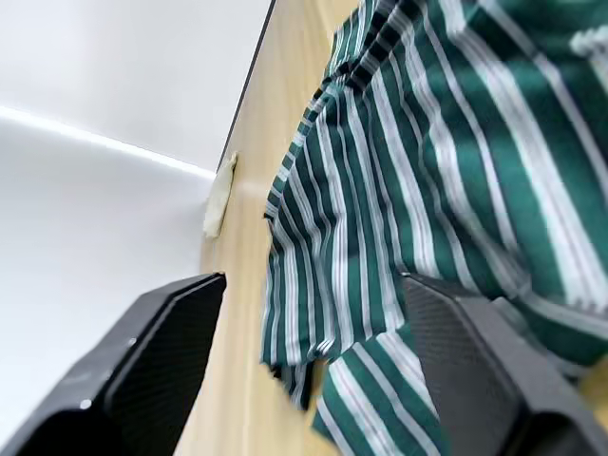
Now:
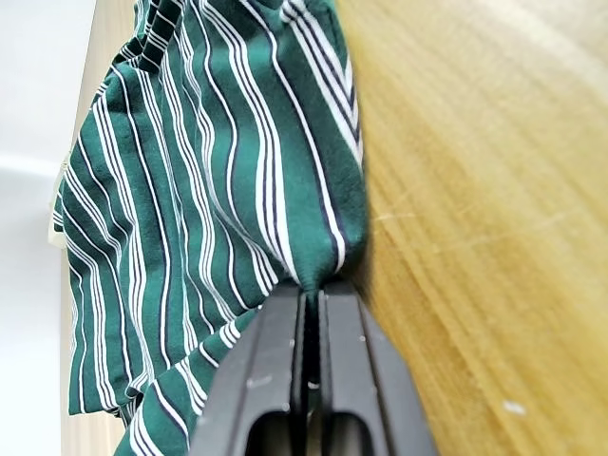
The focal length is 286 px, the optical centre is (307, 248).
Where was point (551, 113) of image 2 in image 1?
out of view
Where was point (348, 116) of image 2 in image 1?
out of view
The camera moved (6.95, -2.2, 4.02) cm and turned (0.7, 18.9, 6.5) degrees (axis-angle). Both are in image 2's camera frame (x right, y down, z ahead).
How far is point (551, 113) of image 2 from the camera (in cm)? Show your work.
Same point in image 1: out of view, so can't triangulate
Depth by eye ≈ 6.4 cm
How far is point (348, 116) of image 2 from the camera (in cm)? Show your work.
Same point in image 1: out of view, so can't triangulate
Depth by eye ≈ 8.9 cm
